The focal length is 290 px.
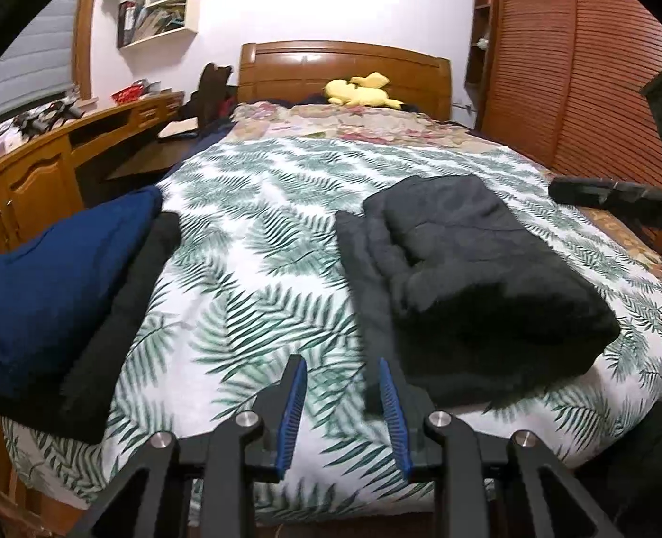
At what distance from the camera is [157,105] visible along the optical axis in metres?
1.311

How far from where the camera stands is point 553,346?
0.193 m

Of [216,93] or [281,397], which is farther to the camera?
[216,93]

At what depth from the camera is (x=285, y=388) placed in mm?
94

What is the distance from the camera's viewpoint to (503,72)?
4.103ft

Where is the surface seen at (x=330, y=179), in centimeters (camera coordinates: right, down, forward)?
(-0.3, -19.8, 62.6)

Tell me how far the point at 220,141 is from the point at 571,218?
123.0cm

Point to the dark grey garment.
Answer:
[465, 277]

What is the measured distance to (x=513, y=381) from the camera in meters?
0.188

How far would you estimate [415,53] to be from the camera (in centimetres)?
160.0

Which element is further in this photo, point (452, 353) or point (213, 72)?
point (213, 72)

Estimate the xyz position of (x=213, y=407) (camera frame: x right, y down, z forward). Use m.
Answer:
(-0.089, 0.101, 0.186)

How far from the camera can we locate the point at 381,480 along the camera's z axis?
16.0 cm

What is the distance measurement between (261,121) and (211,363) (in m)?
1.425

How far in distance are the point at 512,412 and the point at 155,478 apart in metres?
0.251

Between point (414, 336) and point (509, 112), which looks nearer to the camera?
point (414, 336)

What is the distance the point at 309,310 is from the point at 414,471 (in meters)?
0.234

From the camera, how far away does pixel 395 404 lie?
8.6 cm

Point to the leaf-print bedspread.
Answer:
(251, 238)
